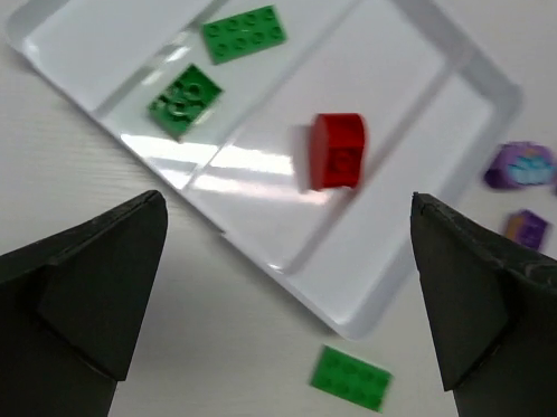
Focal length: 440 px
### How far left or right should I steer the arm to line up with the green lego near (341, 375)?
36 millimeters right

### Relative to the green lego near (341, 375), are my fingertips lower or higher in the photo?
higher

